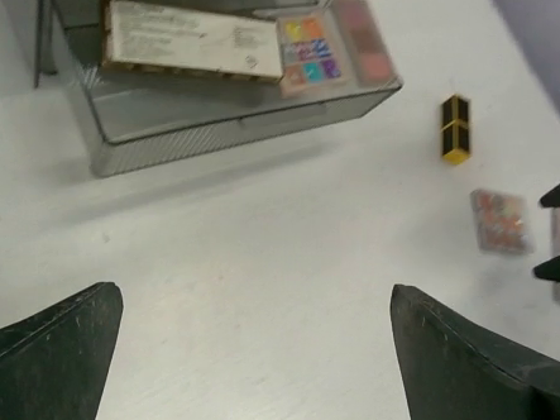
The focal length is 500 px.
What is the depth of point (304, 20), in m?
0.417
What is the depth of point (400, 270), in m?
0.461
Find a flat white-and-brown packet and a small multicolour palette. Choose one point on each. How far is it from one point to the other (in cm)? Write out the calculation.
Flat white-and-brown packet: pixel (192, 37), depth ≈ 34.4 cm
Small multicolour palette: pixel (312, 48), depth ≈ 41.2 cm
Gap in the image plane ≈ 9.1 cm
Depth gap = 41.2 - 34.4 = 6.8 cm
Distance = √(gap in the image plane² + depth gap²) = √(9.1² + 6.8²) = 11.4 cm
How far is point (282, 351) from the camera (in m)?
0.385
